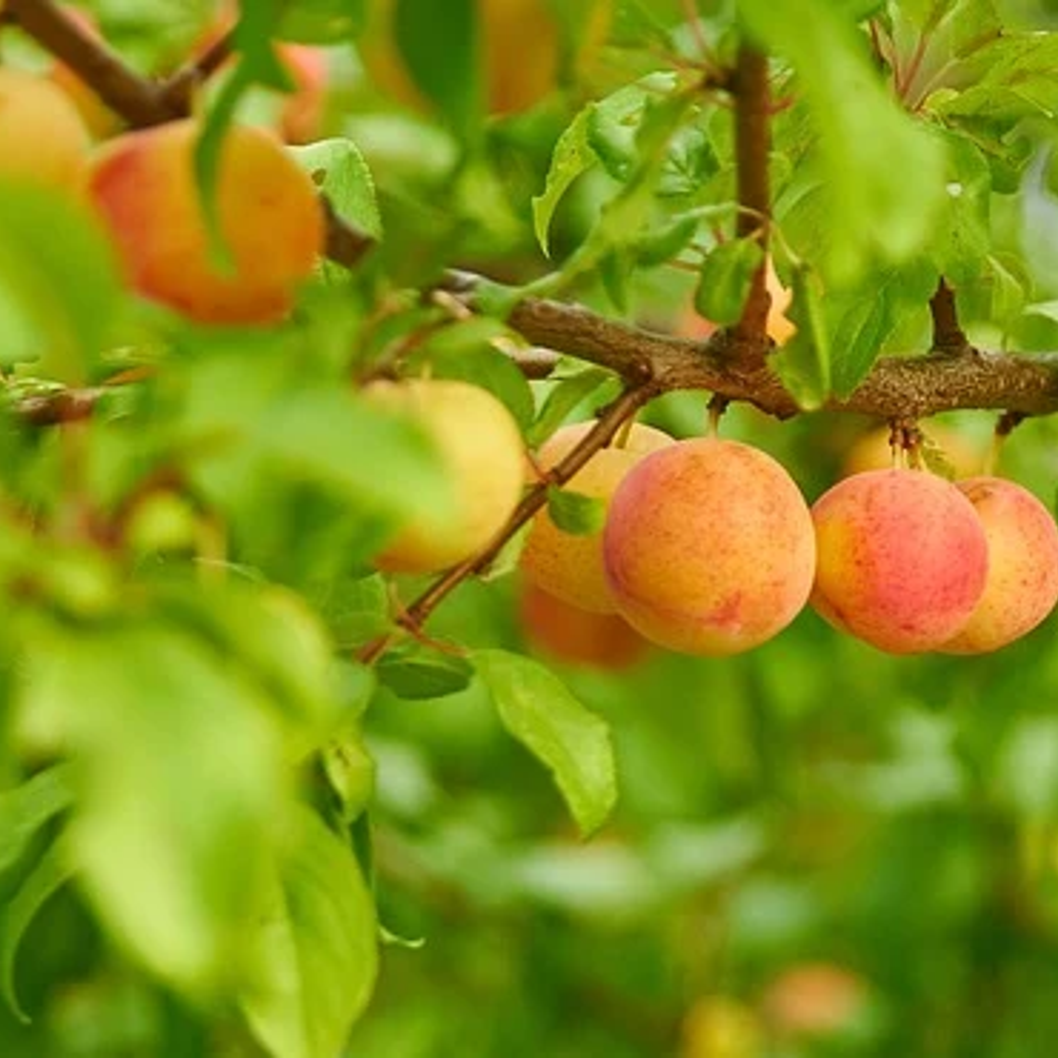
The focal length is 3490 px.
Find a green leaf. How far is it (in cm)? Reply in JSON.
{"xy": [164, 793], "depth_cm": 39.4}
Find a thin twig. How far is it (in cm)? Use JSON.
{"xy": [518, 518], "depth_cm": 59.0}
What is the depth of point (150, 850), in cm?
38.7
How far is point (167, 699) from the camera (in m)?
0.403
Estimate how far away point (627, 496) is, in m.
0.587
